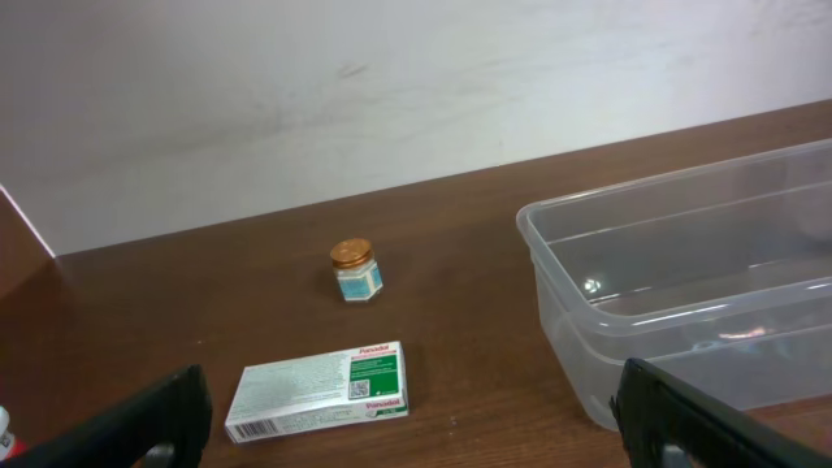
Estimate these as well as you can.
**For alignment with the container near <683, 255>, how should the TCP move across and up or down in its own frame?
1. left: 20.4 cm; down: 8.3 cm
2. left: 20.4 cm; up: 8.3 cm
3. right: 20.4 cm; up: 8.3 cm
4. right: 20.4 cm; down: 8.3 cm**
4.

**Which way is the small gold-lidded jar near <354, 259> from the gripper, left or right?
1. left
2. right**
1.

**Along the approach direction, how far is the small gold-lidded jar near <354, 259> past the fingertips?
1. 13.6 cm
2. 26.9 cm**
2.

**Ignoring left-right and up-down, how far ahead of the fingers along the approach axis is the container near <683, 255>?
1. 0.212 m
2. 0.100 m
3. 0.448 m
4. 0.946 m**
1.

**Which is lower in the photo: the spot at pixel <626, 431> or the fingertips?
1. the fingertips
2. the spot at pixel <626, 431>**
2.

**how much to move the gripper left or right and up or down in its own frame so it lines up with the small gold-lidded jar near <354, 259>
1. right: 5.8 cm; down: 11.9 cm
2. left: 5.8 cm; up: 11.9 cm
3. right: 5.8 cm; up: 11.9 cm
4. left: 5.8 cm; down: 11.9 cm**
4.

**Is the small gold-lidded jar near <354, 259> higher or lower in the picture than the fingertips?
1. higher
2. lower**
1.

